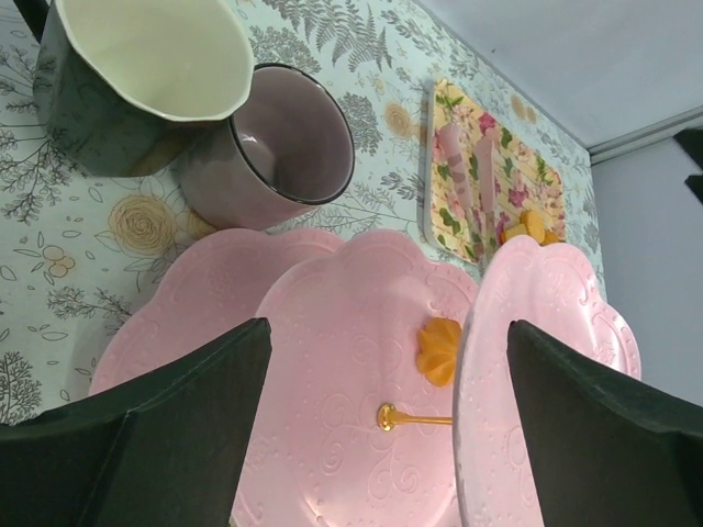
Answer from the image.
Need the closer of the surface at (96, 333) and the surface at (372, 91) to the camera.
the surface at (96, 333)

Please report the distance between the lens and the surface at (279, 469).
212 millimeters

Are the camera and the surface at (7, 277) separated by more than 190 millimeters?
yep

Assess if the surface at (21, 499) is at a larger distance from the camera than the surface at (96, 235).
nope

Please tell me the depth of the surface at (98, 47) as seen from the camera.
254 millimeters

